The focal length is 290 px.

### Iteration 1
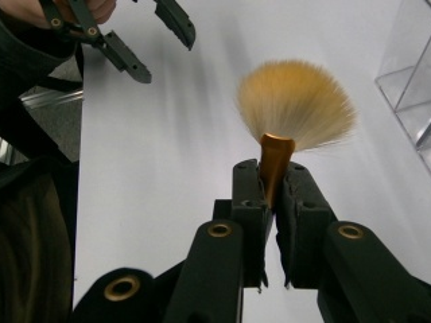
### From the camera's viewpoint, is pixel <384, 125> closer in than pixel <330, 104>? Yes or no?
no


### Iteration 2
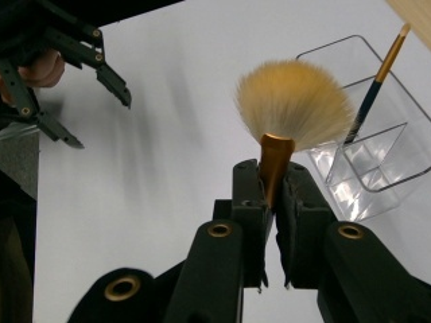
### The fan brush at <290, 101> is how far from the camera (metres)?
0.079 meters

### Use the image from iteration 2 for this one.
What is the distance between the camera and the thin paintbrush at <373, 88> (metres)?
0.224 meters

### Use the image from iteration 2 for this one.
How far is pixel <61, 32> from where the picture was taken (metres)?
0.263 meters

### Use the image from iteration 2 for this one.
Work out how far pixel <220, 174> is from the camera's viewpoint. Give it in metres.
0.322 meters

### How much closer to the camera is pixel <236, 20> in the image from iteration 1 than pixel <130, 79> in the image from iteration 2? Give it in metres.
0.061 meters

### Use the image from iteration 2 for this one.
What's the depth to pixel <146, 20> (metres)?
0.459 meters

